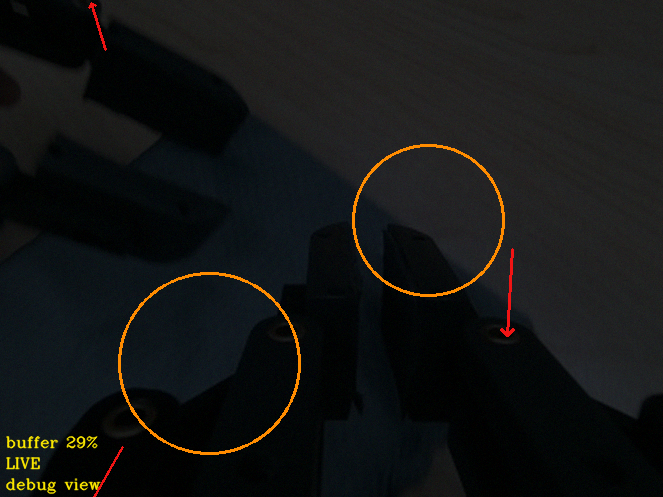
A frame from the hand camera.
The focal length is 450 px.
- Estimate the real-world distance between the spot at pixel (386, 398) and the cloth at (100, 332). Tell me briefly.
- Looks like 3 in.
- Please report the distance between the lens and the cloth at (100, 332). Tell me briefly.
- 5 in from the camera.
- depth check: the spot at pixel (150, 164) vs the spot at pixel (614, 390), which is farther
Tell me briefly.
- The spot at pixel (150, 164), I'd say.
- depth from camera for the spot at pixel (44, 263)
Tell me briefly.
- Depth: 6 in.
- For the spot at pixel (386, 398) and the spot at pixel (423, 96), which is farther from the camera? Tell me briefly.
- I'd go with the spot at pixel (423, 96).
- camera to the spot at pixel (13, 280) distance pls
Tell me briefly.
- It's about 6 in away.
